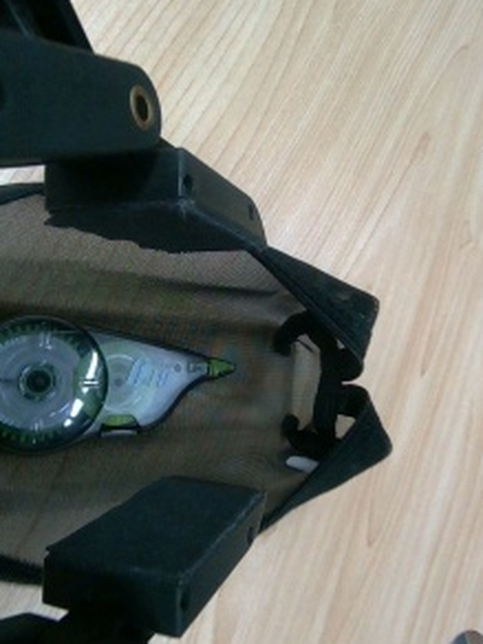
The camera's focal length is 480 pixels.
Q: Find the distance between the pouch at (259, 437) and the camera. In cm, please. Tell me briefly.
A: The depth at the pouch at (259, 437) is 22.1 cm.
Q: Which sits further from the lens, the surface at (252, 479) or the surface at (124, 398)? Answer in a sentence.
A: Between the surface at (252, 479) and the surface at (124, 398), the one that lies farther from the camera is the surface at (252, 479).
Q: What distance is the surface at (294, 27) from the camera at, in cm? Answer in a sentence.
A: The estimated depth of the surface at (294, 27) from the camera is 25.6 cm.
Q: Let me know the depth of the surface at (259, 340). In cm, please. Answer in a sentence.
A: From the viewpoint of this photo, the surface at (259, 340) is 22.6 cm away.
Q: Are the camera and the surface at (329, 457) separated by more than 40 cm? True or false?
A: false
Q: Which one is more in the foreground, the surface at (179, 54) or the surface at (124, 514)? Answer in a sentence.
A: Of the surface at (179, 54) and the surface at (124, 514), the shallower in depth is the surface at (124, 514).
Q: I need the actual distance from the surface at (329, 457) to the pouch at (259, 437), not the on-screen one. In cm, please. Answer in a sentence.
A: The actual distance between the surface at (329, 457) and the pouch at (259, 437) is close to 6.3 cm.
